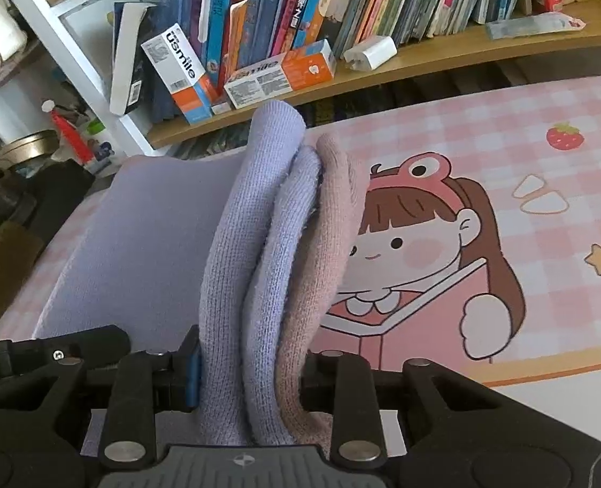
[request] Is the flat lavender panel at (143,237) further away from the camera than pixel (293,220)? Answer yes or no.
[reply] Yes
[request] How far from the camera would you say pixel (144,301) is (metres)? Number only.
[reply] 0.167
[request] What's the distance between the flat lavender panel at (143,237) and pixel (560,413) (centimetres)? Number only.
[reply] 23.6
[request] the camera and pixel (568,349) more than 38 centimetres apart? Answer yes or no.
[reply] No
